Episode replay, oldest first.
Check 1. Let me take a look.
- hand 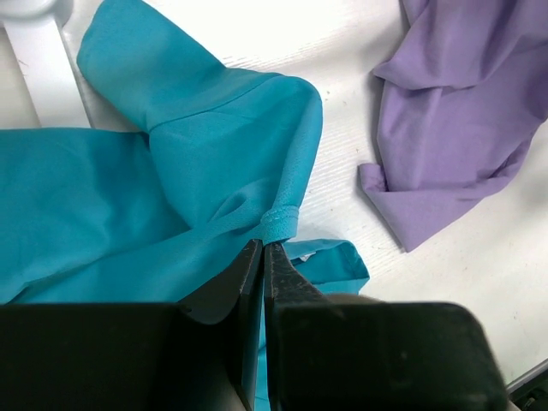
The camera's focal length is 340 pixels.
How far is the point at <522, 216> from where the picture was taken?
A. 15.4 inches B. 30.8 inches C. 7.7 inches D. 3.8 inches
A
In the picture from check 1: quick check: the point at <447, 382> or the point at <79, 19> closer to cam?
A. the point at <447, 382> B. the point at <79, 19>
A
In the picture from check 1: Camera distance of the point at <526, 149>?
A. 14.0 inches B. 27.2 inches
A
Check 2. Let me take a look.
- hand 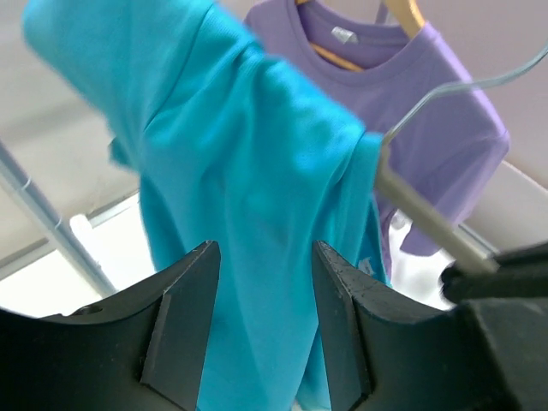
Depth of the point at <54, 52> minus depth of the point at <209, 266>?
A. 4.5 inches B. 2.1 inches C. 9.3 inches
B
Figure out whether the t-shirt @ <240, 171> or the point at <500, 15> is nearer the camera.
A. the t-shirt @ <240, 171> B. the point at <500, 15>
A
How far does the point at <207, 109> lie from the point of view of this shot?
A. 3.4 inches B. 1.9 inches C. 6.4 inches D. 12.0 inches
C
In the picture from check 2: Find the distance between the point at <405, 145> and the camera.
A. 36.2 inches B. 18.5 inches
B
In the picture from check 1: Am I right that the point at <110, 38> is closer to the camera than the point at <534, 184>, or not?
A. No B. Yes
B
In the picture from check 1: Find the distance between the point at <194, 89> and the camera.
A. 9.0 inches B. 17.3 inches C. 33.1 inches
A
